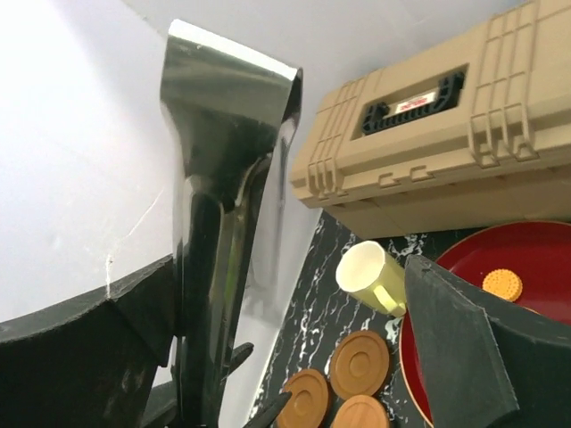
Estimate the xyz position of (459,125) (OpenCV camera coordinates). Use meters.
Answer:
(0.193, -0.098, 0.414)

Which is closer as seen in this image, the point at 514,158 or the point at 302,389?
the point at 514,158

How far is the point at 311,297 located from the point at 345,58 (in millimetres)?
447

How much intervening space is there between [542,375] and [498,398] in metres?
0.02

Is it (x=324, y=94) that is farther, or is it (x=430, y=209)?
(x=324, y=94)

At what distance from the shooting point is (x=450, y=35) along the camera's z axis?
1.879ft

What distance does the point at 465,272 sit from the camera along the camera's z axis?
544 millimetres

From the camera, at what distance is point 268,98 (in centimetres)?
9.0

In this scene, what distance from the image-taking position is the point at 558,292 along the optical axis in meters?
0.44

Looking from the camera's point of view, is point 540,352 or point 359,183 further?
point 359,183

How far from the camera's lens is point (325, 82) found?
734 mm

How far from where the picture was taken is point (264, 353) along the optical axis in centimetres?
77.7

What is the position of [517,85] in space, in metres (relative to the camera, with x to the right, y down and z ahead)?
(0.243, -0.135, 0.387)

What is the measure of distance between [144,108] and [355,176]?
0.41 meters

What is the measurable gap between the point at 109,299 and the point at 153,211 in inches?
24.54

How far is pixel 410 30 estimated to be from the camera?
59.4 centimetres

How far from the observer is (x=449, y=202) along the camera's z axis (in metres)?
0.53

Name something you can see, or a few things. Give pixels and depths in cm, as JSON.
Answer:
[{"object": "shiny flat blade", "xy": [220, 134], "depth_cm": 9.3}]
